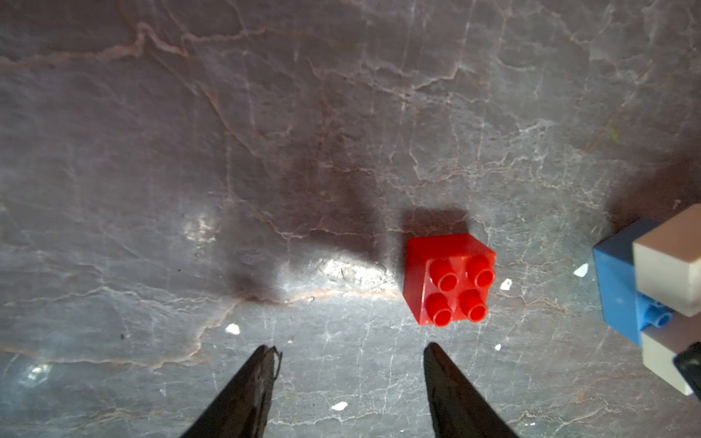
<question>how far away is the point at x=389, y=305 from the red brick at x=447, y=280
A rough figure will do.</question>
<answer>~4 centimeters</answer>
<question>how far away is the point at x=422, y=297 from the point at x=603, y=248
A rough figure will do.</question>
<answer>~11 centimeters</answer>
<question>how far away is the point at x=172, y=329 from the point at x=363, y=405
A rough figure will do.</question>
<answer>~11 centimeters</answer>
